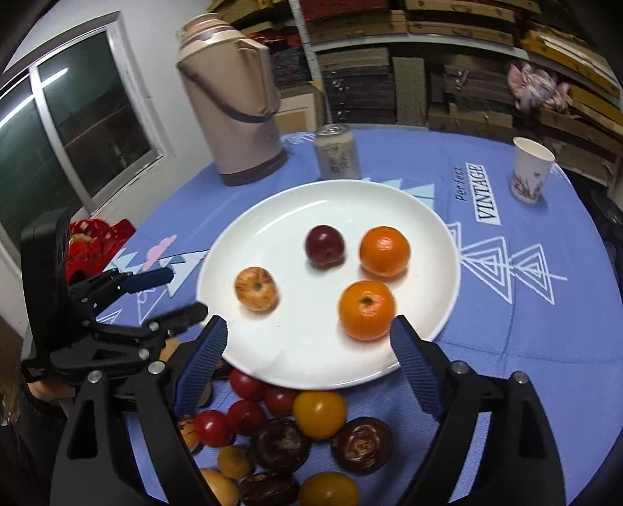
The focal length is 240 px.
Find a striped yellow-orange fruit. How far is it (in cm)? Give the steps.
Position in the image: (256, 288)
Opposite edges: (237, 299), (274, 283)
Apparent size = √((274 − 237)² + (299 − 283)²) = 40 px
True size ≈ 3.8 cm
Distance = focal length × true size / apparent size = 240 × 3.8 / 40 = 22.8 cm
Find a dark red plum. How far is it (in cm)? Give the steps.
Position in the image: (324, 245)
Opposite edges: (305, 247), (344, 247)
Apparent size = 344 − 305 = 39 px
True size ≈ 3.8 cm
Distance = focal length × true size / apparent size = 240 × 3.8 / 39 = 23.4 cm
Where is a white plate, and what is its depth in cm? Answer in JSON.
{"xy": [312, 350], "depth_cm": 18.4}
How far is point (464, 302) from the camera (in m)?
0.183
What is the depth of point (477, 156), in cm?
34.6
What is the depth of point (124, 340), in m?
0.115
